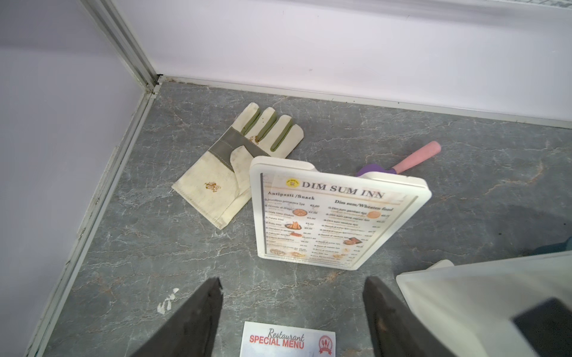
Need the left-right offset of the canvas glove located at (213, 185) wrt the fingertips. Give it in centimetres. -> 14.5 centimetres to the left, approximately.
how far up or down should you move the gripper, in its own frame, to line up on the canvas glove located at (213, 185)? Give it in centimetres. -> The up/down move of the end effector in its own frame that lines it up with the canvas glove located at (213, 185) is 10.2 centimetres down.
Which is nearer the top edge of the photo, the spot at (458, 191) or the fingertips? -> The spot at (458, 191) is closer to the top edge than the fingertips.
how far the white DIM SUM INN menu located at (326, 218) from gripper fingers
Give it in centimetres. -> Approximately 14.5 centimetres.
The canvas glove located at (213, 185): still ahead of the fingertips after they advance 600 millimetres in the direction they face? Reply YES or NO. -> NO
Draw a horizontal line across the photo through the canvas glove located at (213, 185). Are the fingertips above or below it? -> In the photo, the fingertips are below the canvas glove located at (213, 185).
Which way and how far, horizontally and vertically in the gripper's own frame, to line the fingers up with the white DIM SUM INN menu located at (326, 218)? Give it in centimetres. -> It's 4.4 centimetres to the right and 5.9 centimetres down.
